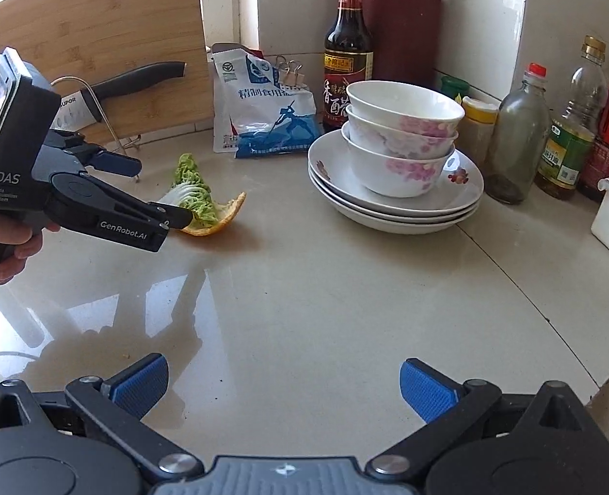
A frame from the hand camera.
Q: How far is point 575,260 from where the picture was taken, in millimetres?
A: 321 mm
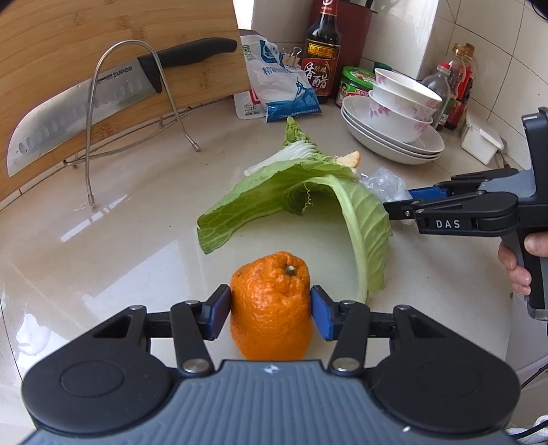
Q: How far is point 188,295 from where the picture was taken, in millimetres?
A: 177 mm
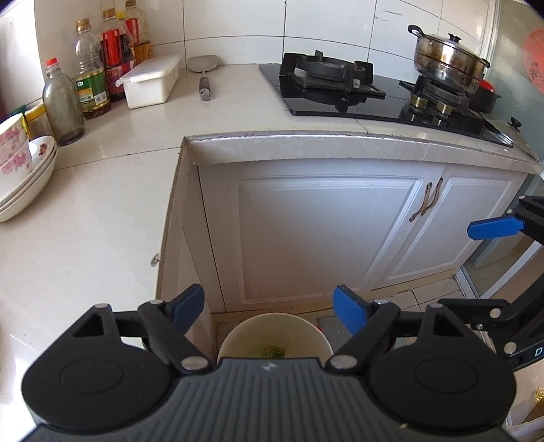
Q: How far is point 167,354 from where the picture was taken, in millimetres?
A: 62 mm
